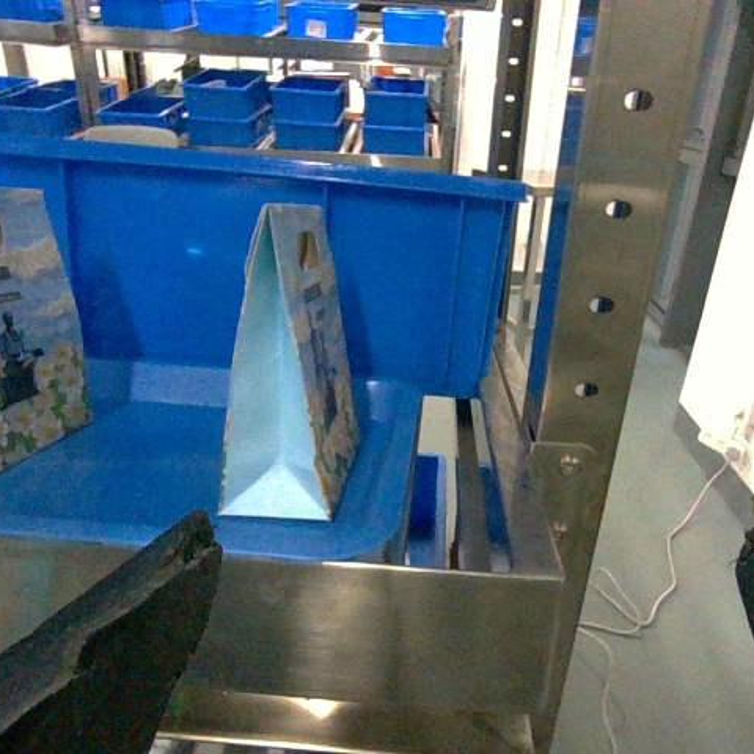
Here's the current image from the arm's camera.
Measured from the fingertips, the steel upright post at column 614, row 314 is 27.4cm away.
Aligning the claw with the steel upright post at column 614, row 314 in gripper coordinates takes 9.3cm to the right and 6.9cm down.
